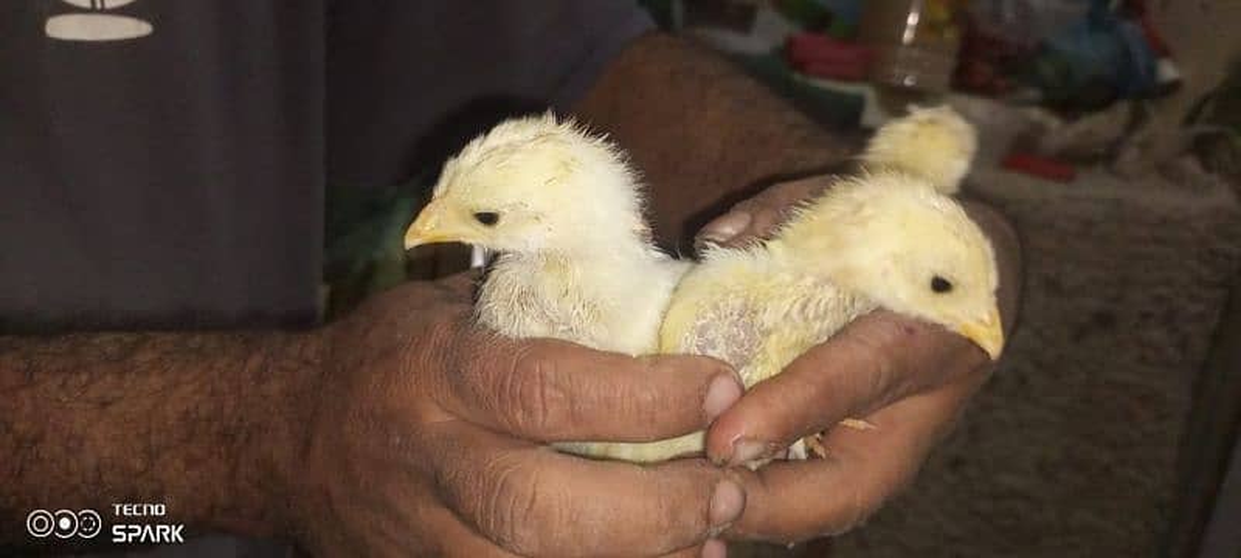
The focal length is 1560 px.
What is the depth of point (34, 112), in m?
0.47
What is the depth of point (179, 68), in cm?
49.2
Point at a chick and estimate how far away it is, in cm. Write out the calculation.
Location: (832, 285)
Edge pixels: (596, 450), (974, 227)
Span in pixels = √((974 - 596)² + (450 - 227)²) = 439 px
Physical span ≈ 10.5 cm
Depth = focal length × physical span / span in pixels = 1560 × 10.5 / 439 = 37.3 cm
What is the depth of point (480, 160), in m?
0.37
